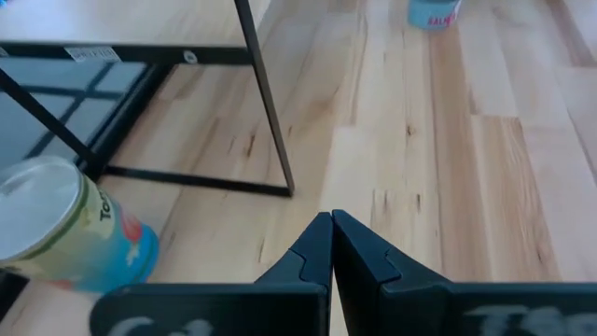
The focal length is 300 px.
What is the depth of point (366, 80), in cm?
33.9
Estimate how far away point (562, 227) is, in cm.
22.6
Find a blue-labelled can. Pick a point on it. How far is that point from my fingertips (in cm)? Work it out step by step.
Where the fingertips would meet: pixel (329, 224), depth ≈ 11.0 cm
Blue-labelled can: pixel (432, 13), depth ≈ 36.5 cm
Forward = object depth − fingertip depth = 36.5 − 11.0 = 25.5 cm
Right of the fingertips ≈ 14.9 cm
Down from the fingertips ≈ -21.1 cm
Total distance = √(forward² + right² + down²) = √(25.5² + 14.9² + (-21.1)²) = 36.3 cm
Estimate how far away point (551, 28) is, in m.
0.356
